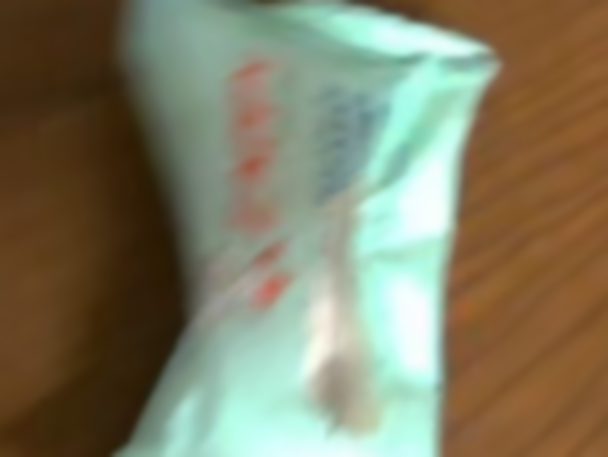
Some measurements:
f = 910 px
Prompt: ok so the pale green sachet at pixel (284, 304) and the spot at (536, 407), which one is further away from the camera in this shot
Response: the spot at (536, 407)

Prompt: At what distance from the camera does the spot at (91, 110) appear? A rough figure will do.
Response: 179 millimeters

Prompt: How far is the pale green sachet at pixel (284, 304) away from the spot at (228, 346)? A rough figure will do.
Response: 11 millimeters

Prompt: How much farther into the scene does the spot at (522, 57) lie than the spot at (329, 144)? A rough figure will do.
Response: 73 millimeters

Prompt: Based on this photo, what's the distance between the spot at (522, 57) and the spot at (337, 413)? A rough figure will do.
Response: 124 millimeters

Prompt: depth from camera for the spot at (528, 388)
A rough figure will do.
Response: 217 millimeters

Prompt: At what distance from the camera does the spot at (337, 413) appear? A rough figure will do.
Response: 144 millimeters

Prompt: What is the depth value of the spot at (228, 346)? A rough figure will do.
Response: 143 millimeters

